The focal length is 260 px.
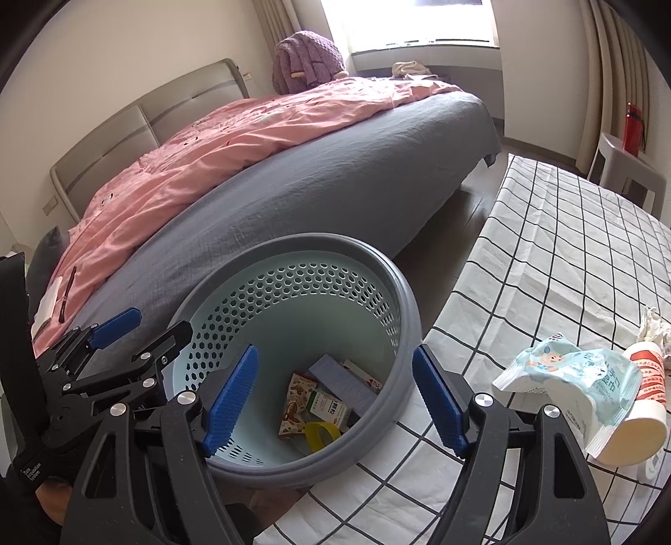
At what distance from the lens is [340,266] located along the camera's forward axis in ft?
0.964

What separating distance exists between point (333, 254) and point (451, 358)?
170 mm

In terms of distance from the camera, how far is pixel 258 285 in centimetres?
33.0

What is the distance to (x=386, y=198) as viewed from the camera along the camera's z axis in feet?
1.624

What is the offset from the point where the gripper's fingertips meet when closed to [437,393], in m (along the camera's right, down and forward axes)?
(0.037, 0.005, -0.045)

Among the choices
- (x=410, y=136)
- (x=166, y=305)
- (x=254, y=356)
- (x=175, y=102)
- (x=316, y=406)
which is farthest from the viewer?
(x=175, y=102)

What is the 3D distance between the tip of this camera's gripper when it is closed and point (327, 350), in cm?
31.1

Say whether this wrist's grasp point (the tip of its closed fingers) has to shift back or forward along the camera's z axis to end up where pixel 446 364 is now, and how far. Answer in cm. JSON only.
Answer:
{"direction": "forward", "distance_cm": 4.1}

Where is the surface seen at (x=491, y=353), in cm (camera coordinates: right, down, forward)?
(12.0, 5.6, 16.6)

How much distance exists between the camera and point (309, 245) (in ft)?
0.973

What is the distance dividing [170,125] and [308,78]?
1.173 meters

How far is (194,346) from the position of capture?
0.886 ft

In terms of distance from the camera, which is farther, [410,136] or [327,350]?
[410,136]

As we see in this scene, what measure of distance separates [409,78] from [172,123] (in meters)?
1.930

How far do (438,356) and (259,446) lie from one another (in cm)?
25.0

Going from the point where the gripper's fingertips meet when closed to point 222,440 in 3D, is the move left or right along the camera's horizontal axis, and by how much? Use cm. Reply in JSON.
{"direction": "left", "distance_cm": 3.8}

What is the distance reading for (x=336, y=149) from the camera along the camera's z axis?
0.448 meters

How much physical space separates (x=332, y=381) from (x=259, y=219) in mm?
280

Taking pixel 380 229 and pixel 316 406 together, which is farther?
pixel 380 229

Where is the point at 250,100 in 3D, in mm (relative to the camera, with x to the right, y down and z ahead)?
(-676, -1434, 1598)

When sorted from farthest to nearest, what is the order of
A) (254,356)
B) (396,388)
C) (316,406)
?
(316,406) → (396,388) → (254,356)

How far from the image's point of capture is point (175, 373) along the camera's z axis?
0.223 meters

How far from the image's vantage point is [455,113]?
61.1 centimetres

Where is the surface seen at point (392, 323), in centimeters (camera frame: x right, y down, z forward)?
(5.5, 4.1, 24.3)

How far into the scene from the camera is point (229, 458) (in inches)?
6.43

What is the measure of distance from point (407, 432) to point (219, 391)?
128mm

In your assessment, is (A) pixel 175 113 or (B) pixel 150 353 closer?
(B) pixel 150 353
